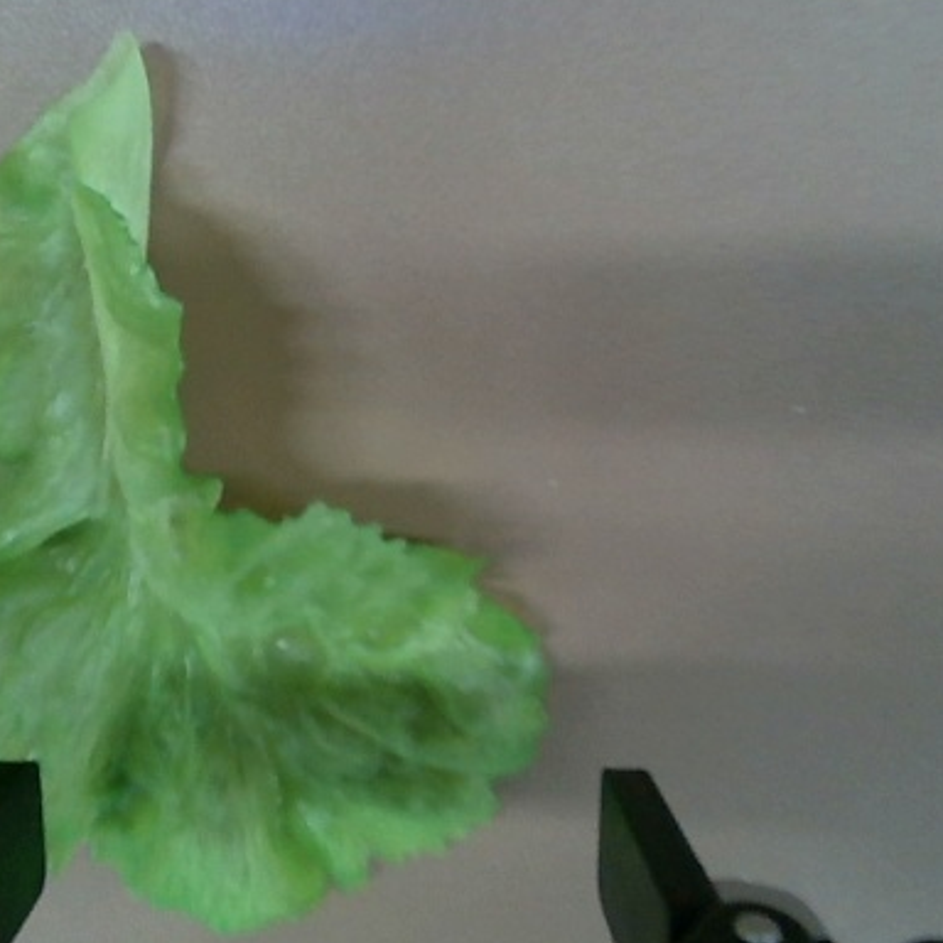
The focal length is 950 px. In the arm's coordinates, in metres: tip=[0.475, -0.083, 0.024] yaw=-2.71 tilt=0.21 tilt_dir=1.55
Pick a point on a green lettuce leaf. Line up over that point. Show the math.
Green lettuce leaf: pixel (263, 708)
Spot straight below the gripper: (342, 732)
Gap right in the picture ≈ -0.015 m
Gap up in the picture ≈ 0.004 m
Picture right, in the arm's axes = (cos(yaw), sin(yaw)) = (cos(-2.71), sin(-2.71)) = (-0.908, -0.418)
Picture up, in the arm's axes = (-sin(yaw), cos(yaw)) = (0.418, -0.908)
Move = gap right × picture right + gap up × picture up = -0.015 × (-0.908, -0.418) + 0.004 × (0.418, -0.908) = (0.015, 0.003) m
New position = tip + move = (0.475, -0.083) + (0.015, 0.003) = (0.490, -0.080) m
Length of the move = √(0.015² + 0.003²) = 0.015 m
Lined up before the move (within 0.02 m)? 0.015 < 0.02, so yes
